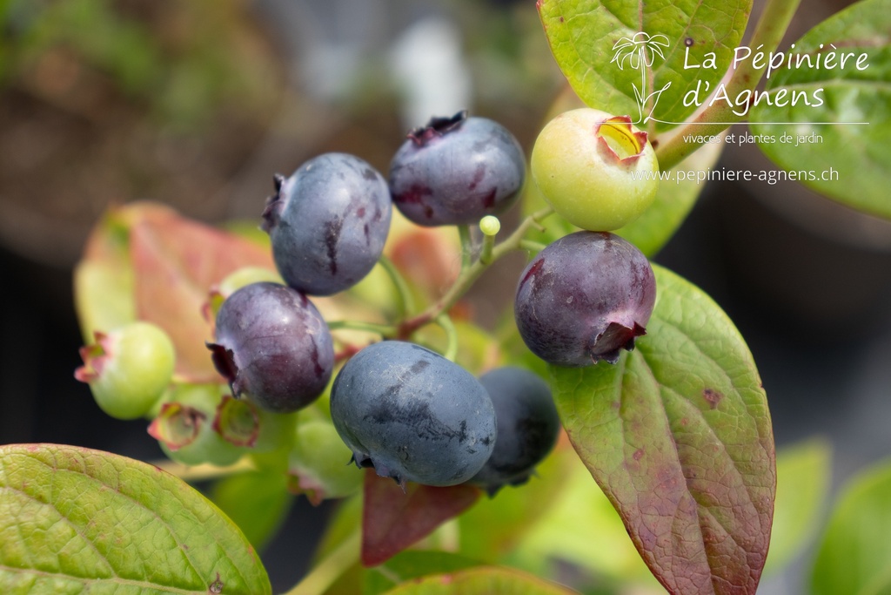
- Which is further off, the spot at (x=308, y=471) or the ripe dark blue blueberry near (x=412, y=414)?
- The spot at (x=308, y=471).
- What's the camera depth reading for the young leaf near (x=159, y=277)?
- 15cm.
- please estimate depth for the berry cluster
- 10cm.
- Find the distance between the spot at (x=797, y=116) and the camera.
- 11cm.
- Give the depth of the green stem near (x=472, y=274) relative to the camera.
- 11cm.
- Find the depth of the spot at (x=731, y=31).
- 11cm.
